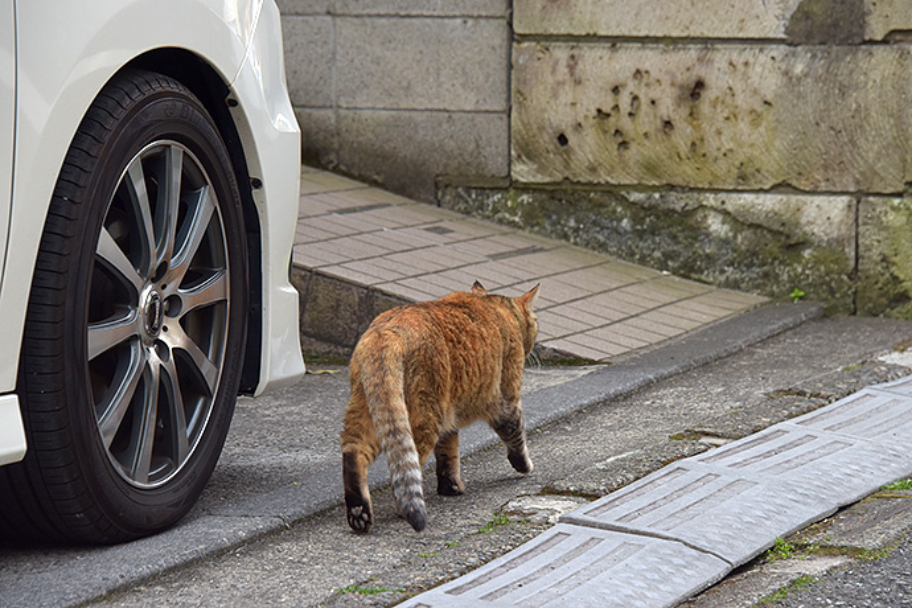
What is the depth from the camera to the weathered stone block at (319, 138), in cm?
1533.6
